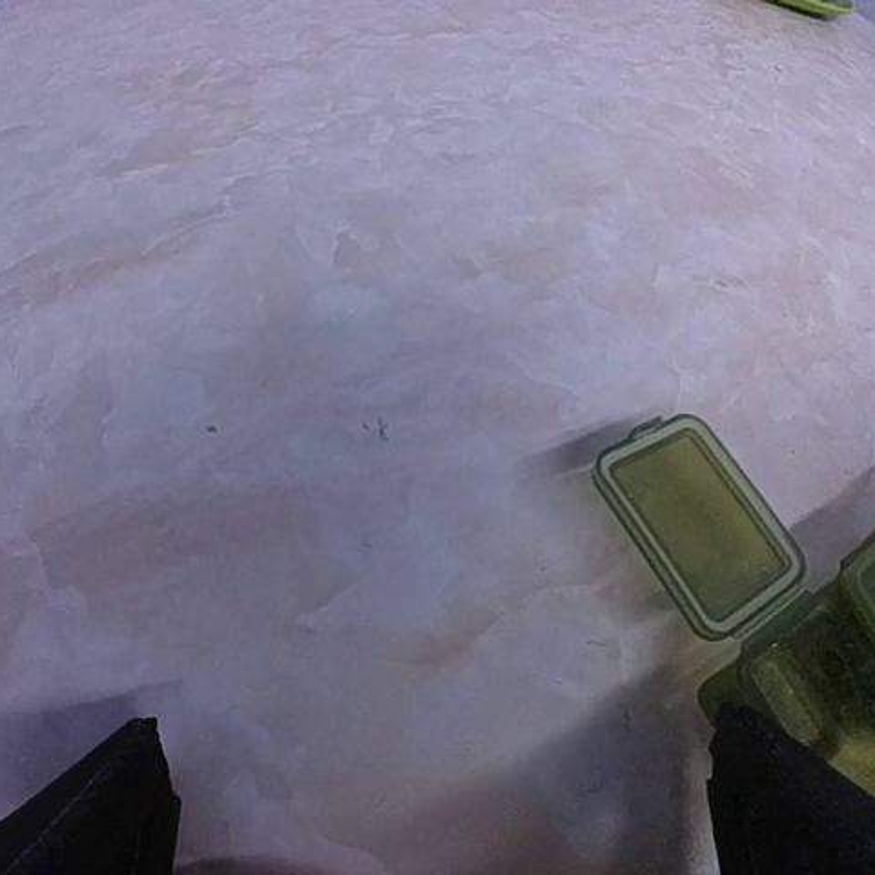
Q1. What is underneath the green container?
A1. A pale marbled surface

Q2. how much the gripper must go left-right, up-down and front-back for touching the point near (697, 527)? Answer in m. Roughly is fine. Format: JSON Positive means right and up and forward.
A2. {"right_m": 0.05, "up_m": 0.02, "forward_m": 0.04}

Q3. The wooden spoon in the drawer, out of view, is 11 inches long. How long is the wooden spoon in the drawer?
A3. The wooden spoon is 11 inches long.

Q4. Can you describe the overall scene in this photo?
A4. A pale, marbled surface with purplish and pinkish tones fills most of the view. A green translucent container with an open flap sits at the lower right, and part of another green object shows at the top right corner. Two dark gripper fingers reach in from the bottom corners.

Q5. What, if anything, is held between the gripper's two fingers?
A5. Nothing is held between the gripper's fingers, which are wide apart.

